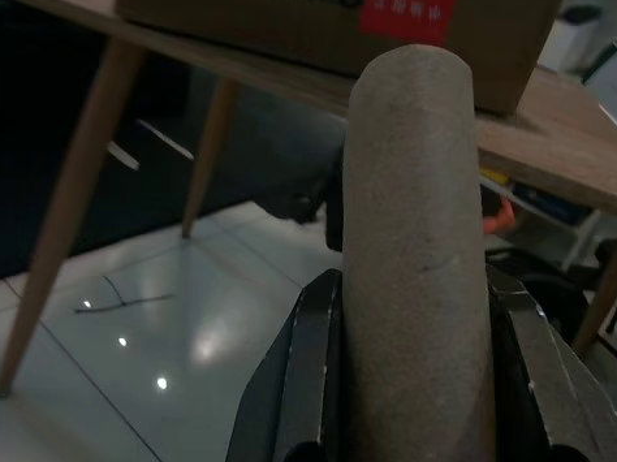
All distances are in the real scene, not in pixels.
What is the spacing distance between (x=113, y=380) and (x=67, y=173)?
0.386 meters

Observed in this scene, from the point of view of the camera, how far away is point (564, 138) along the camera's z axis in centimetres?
62.6

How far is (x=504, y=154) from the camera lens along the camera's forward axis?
525mm

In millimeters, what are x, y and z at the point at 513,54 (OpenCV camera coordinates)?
(235, -203, 582)

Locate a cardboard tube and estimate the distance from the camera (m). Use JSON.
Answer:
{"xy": [417, 279], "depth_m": 0.076}

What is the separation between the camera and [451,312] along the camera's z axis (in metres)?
0.074

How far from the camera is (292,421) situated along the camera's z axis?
0.065 m

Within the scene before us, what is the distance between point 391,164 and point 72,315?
1078 mm

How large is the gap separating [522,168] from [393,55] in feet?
1.557

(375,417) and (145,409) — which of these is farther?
(145,409)

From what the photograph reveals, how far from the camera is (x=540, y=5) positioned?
554 mm

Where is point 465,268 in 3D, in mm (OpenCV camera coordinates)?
(23, 6, 77)

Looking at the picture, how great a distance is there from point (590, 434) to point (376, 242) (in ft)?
0.125

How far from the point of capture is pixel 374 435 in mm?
73

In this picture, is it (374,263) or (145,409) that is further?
(145,409)

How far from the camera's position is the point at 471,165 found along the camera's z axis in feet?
0.287

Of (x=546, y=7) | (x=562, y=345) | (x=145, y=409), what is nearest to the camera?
(x=562, y=345)

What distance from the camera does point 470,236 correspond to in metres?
0.081
